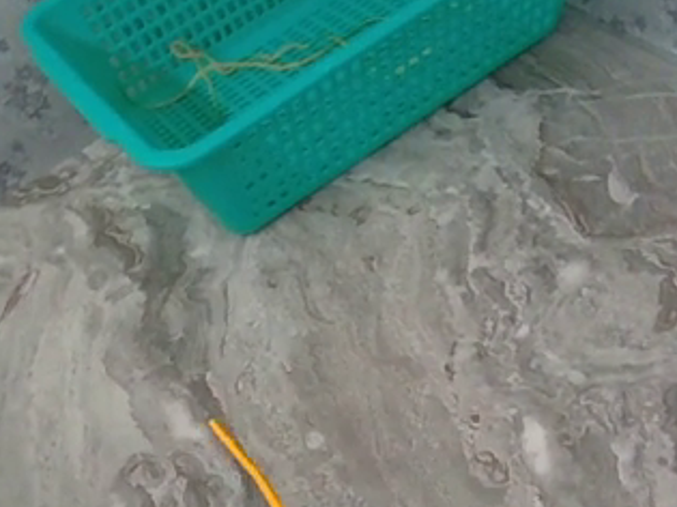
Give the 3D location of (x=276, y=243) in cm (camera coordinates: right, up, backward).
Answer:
(-4.1, 0.5, -55.2)

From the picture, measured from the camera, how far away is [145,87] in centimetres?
67.6

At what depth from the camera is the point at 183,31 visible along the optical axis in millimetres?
684

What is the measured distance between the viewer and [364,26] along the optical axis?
2.254 ft

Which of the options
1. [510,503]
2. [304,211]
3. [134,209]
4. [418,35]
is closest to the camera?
[510,503]

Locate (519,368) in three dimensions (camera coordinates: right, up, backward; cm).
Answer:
(9.4, -6.1, -44.7)

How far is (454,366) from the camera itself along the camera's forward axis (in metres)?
0.457

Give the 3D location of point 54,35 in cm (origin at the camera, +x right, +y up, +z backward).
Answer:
(-20.8, 15.8, -61.9)

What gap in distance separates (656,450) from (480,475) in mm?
82

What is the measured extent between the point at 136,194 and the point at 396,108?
0.663 ft

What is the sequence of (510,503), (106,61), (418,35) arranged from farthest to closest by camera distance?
(106,61), (418,35), (510,503)

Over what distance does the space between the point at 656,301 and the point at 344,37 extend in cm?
34.0

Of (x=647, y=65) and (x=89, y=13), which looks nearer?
(x=647, y=65)

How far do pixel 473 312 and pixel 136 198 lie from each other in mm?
274

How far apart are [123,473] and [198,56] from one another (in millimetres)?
369

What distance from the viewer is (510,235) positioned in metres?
0.512

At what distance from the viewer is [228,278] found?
541mm

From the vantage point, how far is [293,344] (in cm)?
49.2

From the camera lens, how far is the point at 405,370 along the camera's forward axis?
462mm

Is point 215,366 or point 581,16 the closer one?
point 215,366

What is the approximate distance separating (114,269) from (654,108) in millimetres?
365

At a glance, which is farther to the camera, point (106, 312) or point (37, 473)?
point (106, 312)

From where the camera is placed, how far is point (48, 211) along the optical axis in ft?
2.078
